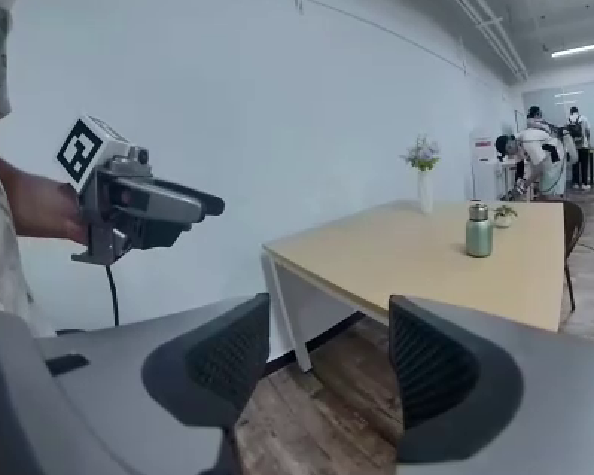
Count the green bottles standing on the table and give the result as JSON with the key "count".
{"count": 1}
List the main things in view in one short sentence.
A table holds a green bottle, a white vase of flowers and a small potted plant, with gripper devices nearby and people in the background.
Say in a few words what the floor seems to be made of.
Wood or wood-look planks
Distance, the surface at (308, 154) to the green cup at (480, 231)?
930 millimeters.
